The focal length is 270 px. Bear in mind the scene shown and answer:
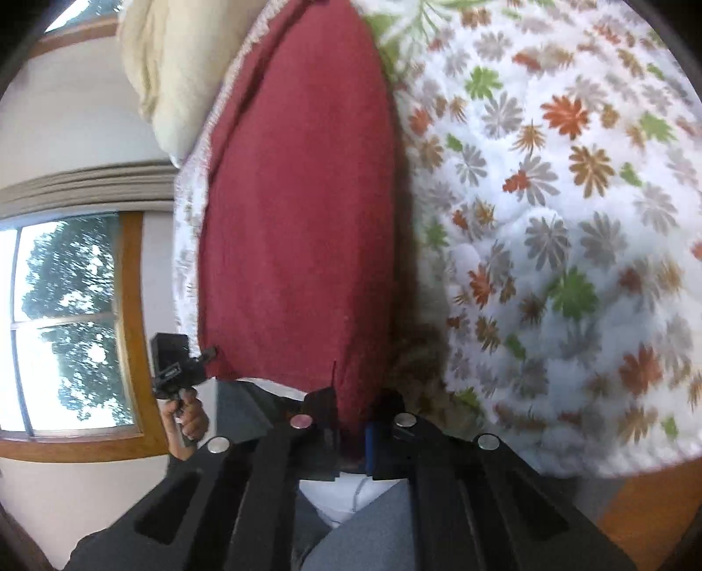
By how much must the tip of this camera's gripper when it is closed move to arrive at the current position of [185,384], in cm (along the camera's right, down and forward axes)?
(-30.6, 12.0, 28.5)

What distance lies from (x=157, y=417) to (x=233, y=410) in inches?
47.15

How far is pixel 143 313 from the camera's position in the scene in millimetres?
1186

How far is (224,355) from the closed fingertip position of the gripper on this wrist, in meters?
0.318

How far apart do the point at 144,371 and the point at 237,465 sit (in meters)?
1.584

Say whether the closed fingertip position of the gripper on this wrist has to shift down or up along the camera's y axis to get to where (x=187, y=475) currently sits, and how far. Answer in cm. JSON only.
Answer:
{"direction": "down", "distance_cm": 2.0}

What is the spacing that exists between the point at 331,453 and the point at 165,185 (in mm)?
1697

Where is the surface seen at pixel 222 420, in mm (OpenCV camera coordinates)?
(-259, 244, 463)

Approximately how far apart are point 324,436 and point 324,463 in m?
0.012

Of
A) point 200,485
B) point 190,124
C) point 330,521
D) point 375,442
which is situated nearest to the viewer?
point 200,485

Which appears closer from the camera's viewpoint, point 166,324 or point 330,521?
point 330,521

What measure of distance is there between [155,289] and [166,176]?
66.3 cm

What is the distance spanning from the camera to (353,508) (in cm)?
25.0

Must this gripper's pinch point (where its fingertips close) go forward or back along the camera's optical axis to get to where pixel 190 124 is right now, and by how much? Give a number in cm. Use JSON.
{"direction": "forward", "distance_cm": 51.1}

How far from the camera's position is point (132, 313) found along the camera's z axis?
1149mm

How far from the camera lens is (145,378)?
1.139m

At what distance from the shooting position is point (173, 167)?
3.960ft

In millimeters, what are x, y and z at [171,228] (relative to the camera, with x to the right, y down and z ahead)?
(-1064, -423, 1308)

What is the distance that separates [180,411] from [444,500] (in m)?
0.502

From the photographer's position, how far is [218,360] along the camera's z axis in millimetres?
401

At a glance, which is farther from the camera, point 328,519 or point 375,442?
point 328,519

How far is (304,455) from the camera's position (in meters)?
0.079

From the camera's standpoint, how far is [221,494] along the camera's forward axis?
5.7 centimetres

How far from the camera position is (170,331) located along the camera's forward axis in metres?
1.256

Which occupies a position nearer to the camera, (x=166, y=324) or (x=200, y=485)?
(x=200, y=485)

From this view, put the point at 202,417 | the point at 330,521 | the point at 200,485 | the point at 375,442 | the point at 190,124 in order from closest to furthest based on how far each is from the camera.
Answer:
the point at 200,485 < the point at 375,442 < the point at 330,521 < the point at 202,417 < the point at 190,124

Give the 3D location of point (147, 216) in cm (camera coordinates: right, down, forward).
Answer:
(-122.1, -49.7, 122.7)
